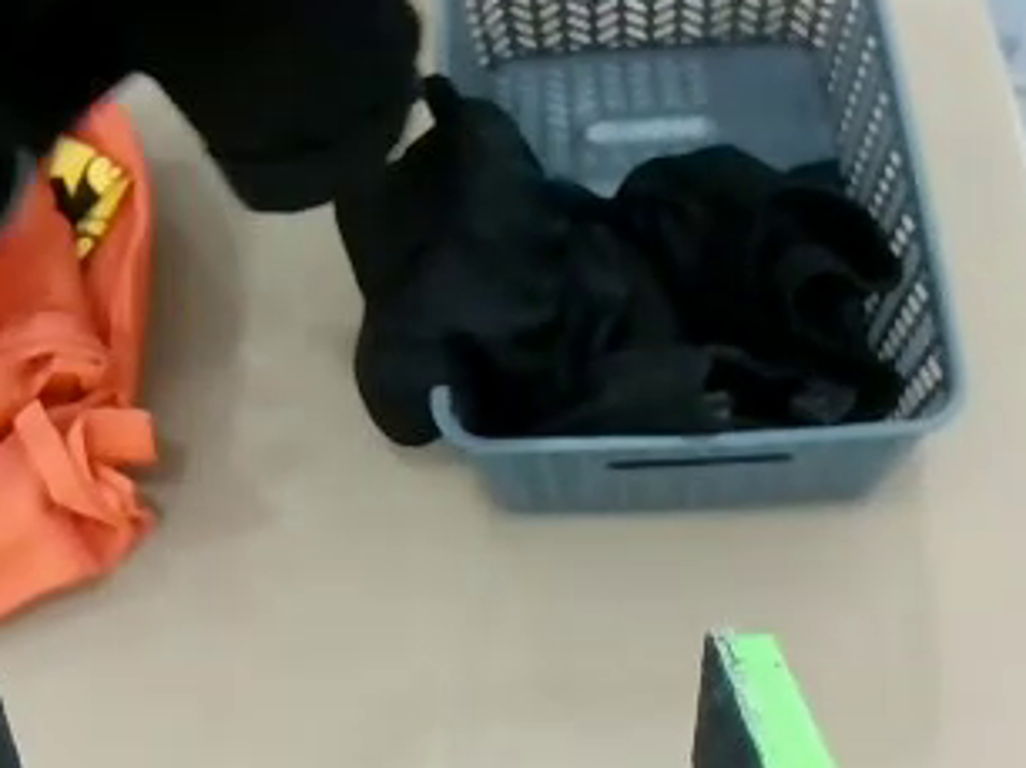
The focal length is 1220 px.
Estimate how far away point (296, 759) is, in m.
0.580
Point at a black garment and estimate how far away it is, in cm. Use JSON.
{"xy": [692, 303], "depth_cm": 56.6}
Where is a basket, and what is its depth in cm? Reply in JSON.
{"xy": [638, 28], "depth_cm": 68.7}
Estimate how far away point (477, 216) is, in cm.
52.3
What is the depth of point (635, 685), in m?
0.569
